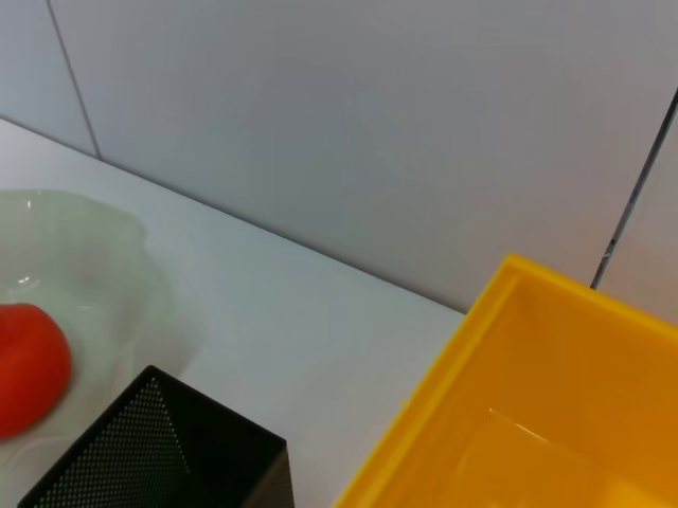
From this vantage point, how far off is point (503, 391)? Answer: 0.369 m
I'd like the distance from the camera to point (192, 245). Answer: 0.487 m
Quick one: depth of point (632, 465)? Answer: 0.348 m
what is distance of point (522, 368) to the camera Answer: 0.349 m
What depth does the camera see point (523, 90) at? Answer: 0.320 m
